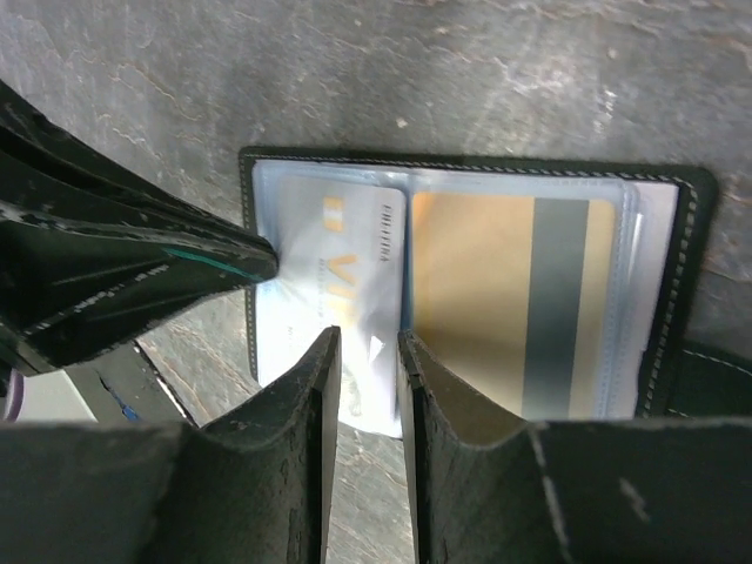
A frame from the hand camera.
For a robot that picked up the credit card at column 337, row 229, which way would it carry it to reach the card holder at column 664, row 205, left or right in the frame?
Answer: right
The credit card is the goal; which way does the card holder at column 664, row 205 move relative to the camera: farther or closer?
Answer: farther
